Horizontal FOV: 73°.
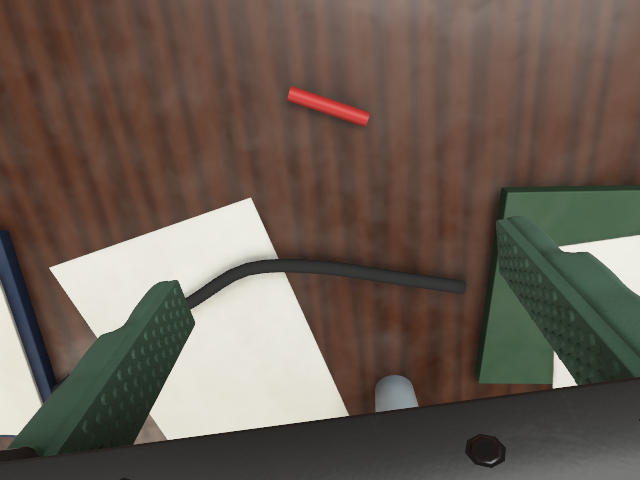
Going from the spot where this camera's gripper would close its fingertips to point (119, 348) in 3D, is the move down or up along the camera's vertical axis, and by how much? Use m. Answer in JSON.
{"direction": "down", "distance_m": 0.018}

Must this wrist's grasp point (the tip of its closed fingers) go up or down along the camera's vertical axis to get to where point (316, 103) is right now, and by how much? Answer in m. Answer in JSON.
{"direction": "up", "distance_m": 0.159}

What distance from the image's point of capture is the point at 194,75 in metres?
0.473

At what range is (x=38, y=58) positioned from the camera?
0.474 m

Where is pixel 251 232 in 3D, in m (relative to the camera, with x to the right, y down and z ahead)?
(-0.087, -0.009, 0.546)

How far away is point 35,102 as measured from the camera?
493 millimetres

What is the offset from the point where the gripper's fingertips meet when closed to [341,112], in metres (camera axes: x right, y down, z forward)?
(0.018, -0.151, 0.315)

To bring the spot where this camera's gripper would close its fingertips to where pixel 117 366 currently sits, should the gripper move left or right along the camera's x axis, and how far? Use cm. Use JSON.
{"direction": "left", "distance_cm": 5.8}

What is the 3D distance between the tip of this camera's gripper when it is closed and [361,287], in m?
0.427

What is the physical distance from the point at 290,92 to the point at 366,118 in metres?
0.086

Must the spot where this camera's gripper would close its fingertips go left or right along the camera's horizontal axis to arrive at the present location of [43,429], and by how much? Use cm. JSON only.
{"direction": "left", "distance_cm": 6.6}

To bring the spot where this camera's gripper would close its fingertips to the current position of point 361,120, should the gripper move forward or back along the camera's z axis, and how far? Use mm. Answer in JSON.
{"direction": "forward", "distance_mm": 318}

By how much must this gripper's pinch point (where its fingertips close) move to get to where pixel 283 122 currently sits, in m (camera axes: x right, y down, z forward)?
(-0.047, -0.146, 0.338)

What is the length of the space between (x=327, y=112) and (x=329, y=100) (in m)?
0.013

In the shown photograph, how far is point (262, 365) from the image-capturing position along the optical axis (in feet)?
2.074

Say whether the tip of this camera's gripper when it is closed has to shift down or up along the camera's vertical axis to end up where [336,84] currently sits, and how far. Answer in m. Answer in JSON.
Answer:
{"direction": "up", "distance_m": 0.182}

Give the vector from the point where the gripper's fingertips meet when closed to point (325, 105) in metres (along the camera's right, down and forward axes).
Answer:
(0.001, -0.158, 0.313)

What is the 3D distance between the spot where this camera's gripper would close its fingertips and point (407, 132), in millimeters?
374

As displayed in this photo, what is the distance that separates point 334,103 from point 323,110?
0.55 inches

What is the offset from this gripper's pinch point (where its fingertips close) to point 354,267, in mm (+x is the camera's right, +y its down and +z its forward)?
(38, 22, 393)
